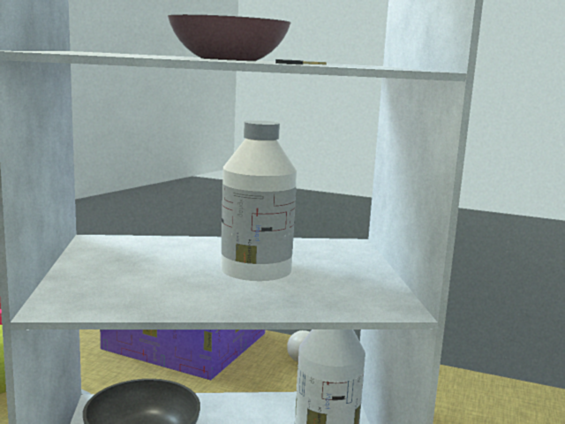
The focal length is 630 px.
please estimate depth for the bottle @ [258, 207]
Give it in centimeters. 51.0
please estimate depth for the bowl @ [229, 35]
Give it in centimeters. 45.9
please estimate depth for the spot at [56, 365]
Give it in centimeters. 55.7
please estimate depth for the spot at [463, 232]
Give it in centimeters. 410.6
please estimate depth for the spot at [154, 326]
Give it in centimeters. 43.7
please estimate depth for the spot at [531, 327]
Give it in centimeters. 266.5
